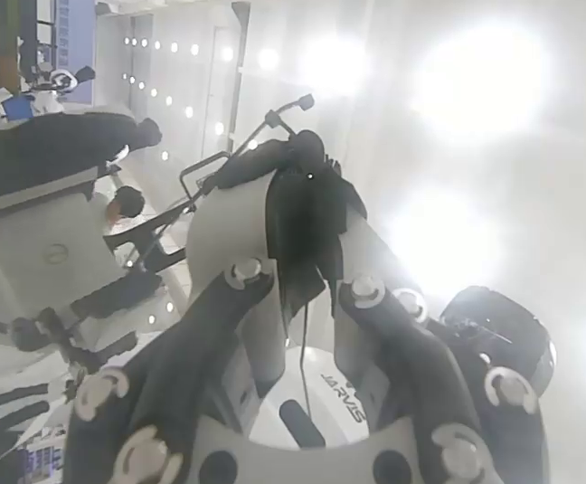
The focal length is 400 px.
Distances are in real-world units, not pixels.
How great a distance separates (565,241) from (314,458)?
453.6 cm

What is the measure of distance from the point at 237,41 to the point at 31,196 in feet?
25.089

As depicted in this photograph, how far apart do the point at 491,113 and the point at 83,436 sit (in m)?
4.770

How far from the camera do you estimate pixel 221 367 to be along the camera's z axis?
0.083 meters

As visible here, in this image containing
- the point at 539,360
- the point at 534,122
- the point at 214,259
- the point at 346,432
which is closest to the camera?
the point at 214,259

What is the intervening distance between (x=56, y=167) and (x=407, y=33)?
5.470 metres

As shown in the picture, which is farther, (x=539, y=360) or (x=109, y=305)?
(x=539, y=360)

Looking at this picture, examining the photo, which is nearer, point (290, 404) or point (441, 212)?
point (290, 404)

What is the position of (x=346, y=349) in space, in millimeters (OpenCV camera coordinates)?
(13, 23, 97)

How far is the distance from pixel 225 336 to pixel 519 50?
4.836 meters

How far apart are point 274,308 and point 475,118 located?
4772 millimetres

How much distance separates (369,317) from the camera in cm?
8.8

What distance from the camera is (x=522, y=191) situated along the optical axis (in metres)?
3.962

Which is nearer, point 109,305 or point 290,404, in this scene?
point 109,305

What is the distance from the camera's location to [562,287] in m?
3.848

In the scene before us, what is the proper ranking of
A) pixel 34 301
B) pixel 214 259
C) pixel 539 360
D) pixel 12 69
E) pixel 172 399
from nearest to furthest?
1. pixel 172 399
2. pixel 214 259
3. pixel 34 301
4. pixel 539 360
5. pixel 12 69

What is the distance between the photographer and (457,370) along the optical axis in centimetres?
7.8

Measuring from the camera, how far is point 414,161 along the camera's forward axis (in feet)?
15.596

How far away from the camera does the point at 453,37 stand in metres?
4.267

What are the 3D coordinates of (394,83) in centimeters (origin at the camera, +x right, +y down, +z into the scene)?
(132.6, -207.0, 487.1)

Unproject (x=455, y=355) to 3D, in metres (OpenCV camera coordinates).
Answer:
(0.033, 0.022, 0.083)

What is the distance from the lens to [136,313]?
18.2 centimetres

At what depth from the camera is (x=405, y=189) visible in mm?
4889
